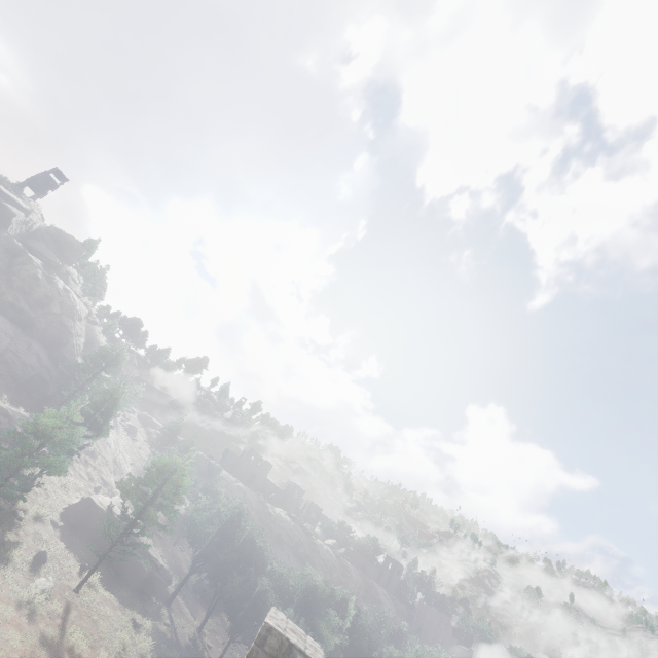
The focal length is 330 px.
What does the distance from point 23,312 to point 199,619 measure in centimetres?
4437

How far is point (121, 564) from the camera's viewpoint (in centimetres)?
3192

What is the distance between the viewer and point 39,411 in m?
41.3

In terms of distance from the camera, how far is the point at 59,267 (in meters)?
57.1

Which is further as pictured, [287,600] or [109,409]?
[287,600]

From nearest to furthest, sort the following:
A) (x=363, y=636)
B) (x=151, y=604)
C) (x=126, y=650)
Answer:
(x=126, y=650) → (x=151, y=604) → (x=363, y=636)

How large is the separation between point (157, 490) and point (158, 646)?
1358 cm

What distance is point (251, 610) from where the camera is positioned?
3459 centimetres

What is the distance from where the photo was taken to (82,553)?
1139 inches

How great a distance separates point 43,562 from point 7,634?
6428 mm

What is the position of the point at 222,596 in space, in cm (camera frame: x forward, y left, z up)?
(3875, 1253, -3154)

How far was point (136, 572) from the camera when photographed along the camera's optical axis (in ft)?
105

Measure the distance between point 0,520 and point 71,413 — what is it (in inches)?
403

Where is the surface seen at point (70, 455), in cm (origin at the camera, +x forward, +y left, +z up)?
(3055, 2401, -1179)

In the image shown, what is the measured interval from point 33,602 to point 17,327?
113ft

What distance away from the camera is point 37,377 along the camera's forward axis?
4253cm

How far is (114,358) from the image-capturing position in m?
43.1

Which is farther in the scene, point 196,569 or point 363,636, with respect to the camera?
point 363,636

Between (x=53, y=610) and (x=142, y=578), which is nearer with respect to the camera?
(x=53, y=610)

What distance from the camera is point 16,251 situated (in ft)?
159

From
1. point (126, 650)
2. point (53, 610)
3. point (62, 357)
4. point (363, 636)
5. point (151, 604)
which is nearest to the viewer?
point (53, 610)

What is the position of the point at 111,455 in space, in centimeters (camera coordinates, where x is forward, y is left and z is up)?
(5066, 3348, -1955)

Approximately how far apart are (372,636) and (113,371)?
47389 millimetres
